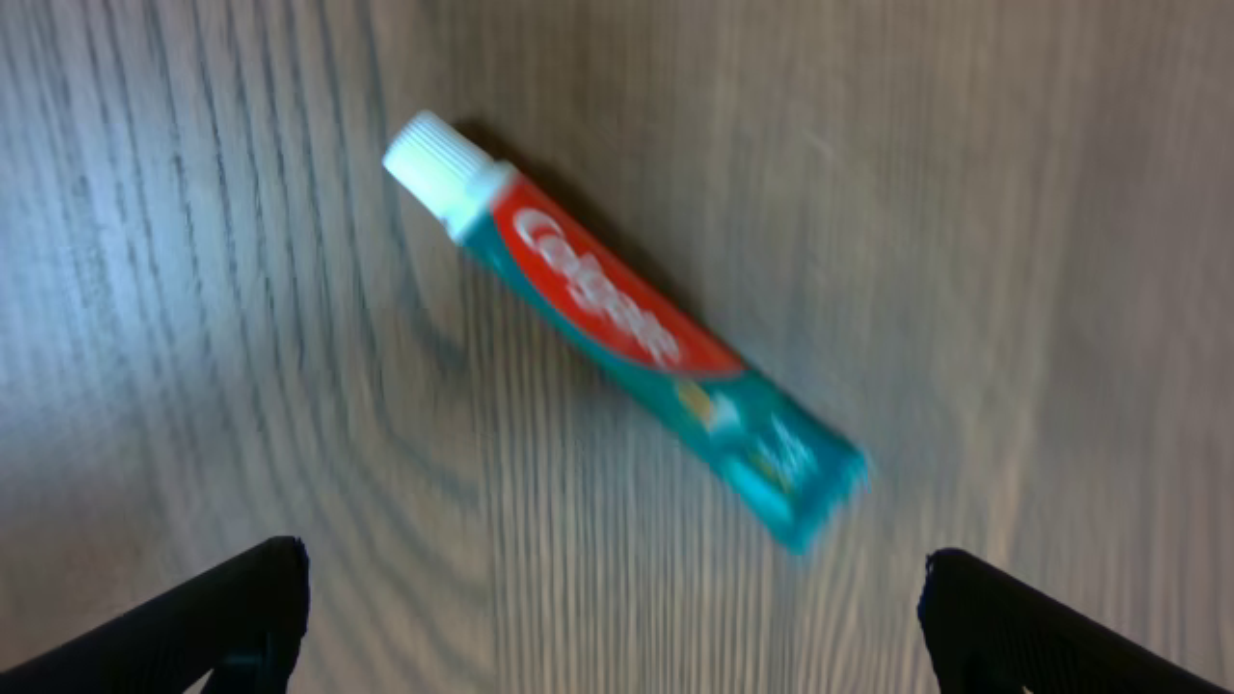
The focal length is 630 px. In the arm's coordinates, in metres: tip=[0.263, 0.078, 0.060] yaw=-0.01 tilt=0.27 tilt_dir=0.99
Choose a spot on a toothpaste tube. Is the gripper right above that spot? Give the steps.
Toothpaste tube: at (785, 461)
Spot straight below the gripper: (575, 412)
Offset right in the picture ≈ 0.049 m
Offset up in the picture ≈ -0.007 m
Picture right, in the arm's axes = (cos(yaw), sin(yaw)) = (cos(-0.01), sin(-0.01)) = (1.000, -0.010)
Picture up, in the arm's axes = (-sin(yaw), cos(yaw)) = (0.010, 1.000)
Move = offset right × picture right + offset up × picture up = 0.049 × (1.000, -0.010) + (-0.007) × (0.010, 1.000) = (0.049, -0.007) m
Target = tip + move = (0.263, 0.078) + (0.049, -0.007) = (0.312, 0.071) m
Distance to move = √(0.049² + (-0.007)²) = 0.049 m
Lined up (within 0.02 m)? 0.049 ≥ 0.02, so no
